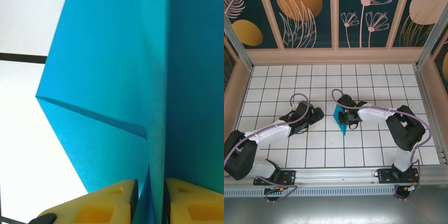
In gripper coordinates, the offset from the fingertips to the paper plane at column 202, row 82 is 21mm to the right, 41mm up and 17mm forward.
